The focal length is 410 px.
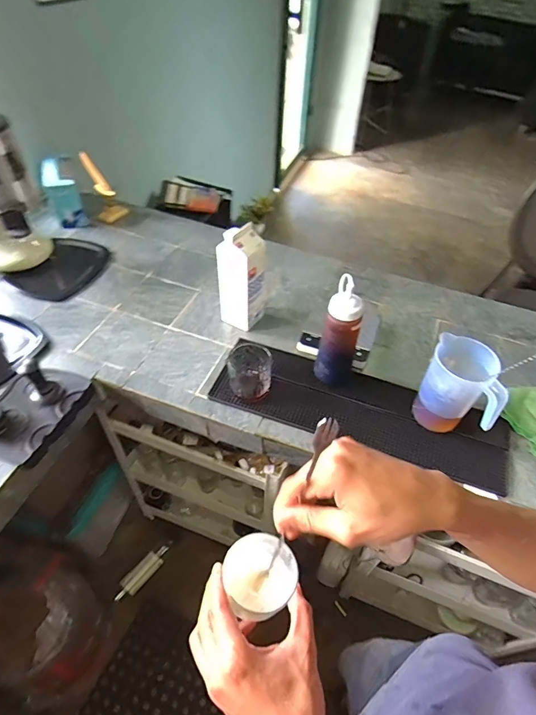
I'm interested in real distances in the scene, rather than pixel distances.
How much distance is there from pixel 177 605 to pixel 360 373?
1.101m

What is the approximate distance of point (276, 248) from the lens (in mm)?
1112

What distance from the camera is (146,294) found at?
1018mm

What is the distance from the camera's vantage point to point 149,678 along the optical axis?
1.214 metres

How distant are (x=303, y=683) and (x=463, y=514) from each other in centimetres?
19.1

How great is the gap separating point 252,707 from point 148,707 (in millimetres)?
1197

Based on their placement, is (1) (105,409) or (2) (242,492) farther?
(2) (242,492)

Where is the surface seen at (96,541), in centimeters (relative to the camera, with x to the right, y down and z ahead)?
(-62.0, 66.8, 144.2)

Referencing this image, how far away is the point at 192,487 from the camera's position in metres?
1.204

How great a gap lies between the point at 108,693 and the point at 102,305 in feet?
3.795

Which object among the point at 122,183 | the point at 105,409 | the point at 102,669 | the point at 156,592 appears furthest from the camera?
the point at 122,183

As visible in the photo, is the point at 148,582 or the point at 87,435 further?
the point at 148,582

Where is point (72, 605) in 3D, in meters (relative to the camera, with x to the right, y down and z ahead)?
(-0.524, 0.668, 1.059)

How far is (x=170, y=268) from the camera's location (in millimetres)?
1122

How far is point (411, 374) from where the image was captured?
90.1 cm

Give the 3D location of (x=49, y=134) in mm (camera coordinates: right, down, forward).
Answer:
(-989, -1008, 1969)

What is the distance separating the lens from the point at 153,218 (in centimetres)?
127.1

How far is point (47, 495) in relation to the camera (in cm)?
116.1

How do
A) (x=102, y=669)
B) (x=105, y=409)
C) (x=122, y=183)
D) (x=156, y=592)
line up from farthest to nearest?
1. (x=122, y=183)
2. (x=156, y=592)
3. (x=102, y=669)
4. (x=105, y=409)

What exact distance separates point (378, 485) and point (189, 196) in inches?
66.00

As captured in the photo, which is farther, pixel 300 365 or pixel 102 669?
pixel 102 669

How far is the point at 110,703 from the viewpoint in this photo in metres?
1.152

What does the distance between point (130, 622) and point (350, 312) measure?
1.266 metres
